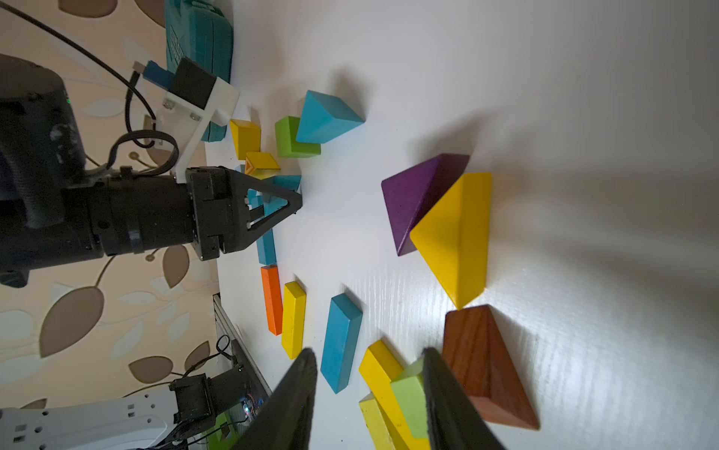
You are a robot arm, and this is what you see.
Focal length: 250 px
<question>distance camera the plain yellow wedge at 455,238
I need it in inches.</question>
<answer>4.4 inches</answer>
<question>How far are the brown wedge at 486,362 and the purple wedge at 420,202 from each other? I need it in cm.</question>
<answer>7.6 centimetres</answer>
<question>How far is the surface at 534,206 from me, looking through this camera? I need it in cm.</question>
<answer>11.1 centimetres</answer>
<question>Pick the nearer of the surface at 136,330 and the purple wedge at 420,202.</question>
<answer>The purple wedge at 420,202</answer>
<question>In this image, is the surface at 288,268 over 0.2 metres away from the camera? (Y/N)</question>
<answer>Y</answer>
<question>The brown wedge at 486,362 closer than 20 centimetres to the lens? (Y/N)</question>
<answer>Y</answer>
